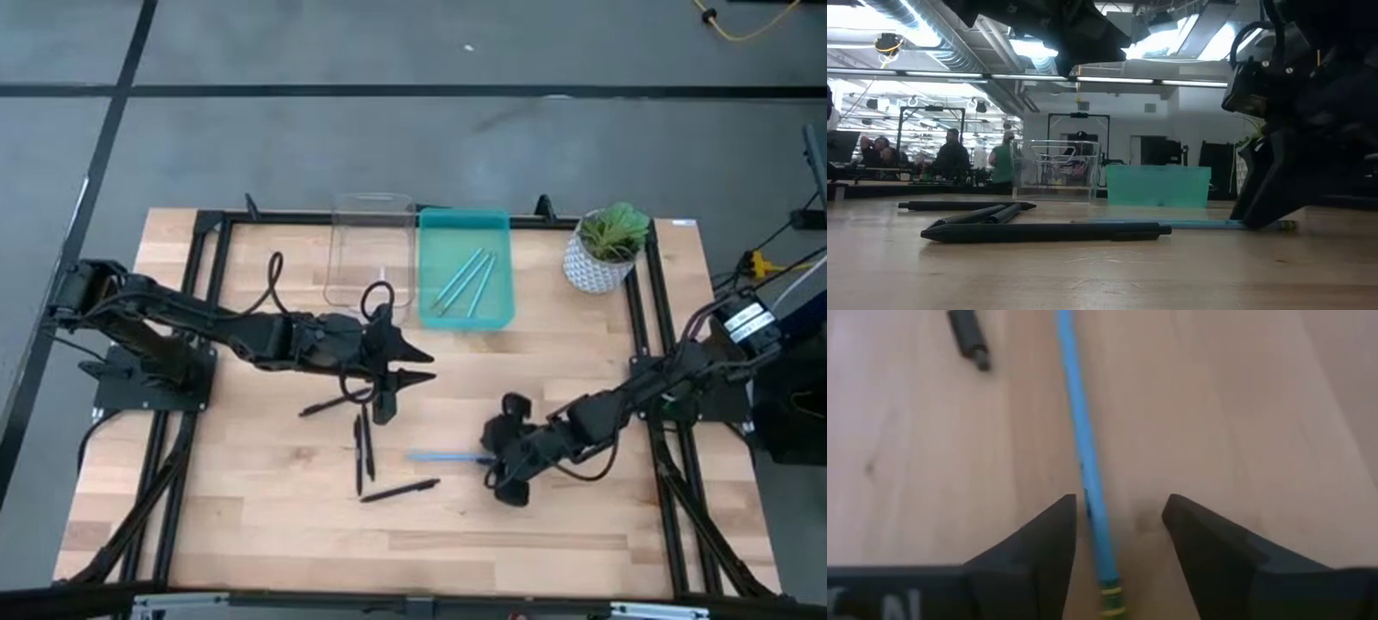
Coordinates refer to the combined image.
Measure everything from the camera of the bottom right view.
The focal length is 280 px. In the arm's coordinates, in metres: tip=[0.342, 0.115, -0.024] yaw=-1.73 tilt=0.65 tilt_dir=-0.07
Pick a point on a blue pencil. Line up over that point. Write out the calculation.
Blue pencil: at (1083, 455)
Going straight down, the gripper lands at: (1129, 512)
Gap right in the picture ≈ -0.017 m
Gap up in the picture ≈ 0.020 m
Picture right, in the arm's axes = (cos(yaw), sin(yaw)) = (cos(-1.73), sin(-1.73)) = (-0.159, -0.987)
Picture up, in the arm's axes = (-sin(yaw), cos(yaw)) = (0.987, -0.159)
Move = gap right × picture right + gap up × picture up = -0.017 × (-0.159, -0.987) + 0.020 × (0.987, -0.159) = (0.022, 0.014) m
Target = tip + move = (0.342, 0.115) + (0.022, 0.014) = (0.364, 0.129) m
Length of the move = √(0.022² + 0.014²) = 0.026 m
Lined up before moving (within 0.02 m)? 0.026 ≥ 0.02, so no
